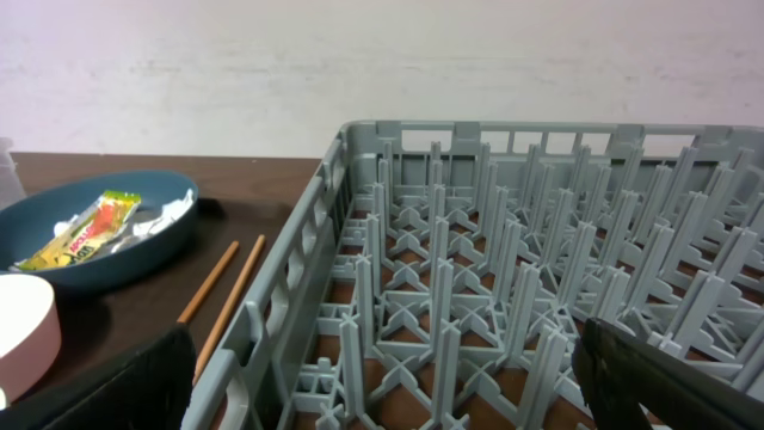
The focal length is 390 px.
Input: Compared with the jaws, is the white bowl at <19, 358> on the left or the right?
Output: left
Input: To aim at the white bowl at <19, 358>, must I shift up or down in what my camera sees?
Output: down
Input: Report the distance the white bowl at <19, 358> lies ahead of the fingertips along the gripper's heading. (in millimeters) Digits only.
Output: 117
